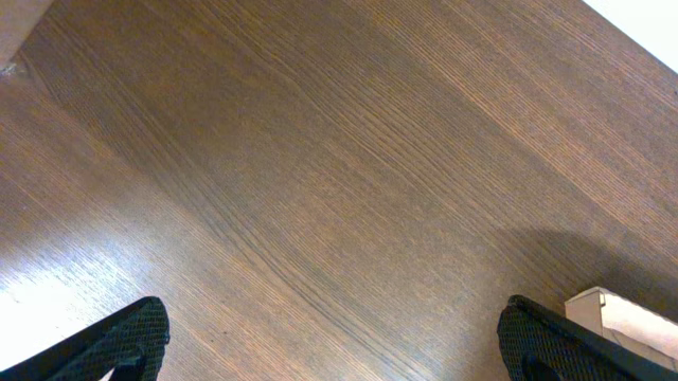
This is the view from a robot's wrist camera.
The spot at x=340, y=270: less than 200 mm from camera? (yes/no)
no
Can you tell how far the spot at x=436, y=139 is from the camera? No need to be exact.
354 mm
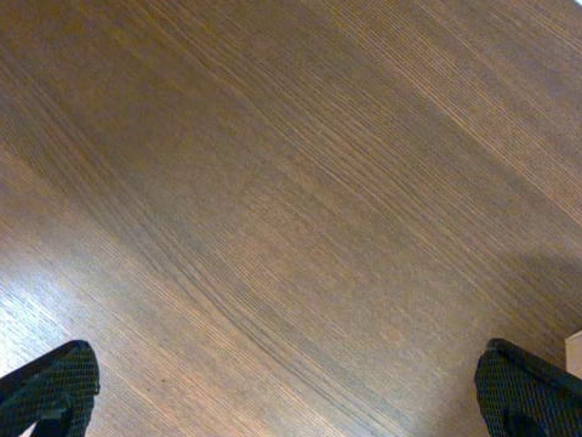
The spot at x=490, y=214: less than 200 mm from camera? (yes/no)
no
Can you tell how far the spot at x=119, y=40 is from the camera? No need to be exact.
366 mm
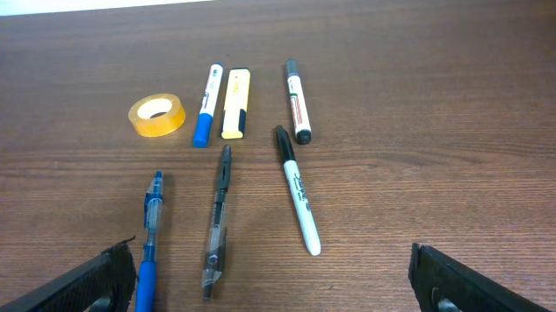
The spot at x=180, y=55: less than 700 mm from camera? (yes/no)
yes
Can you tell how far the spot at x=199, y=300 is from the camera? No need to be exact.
200 mm
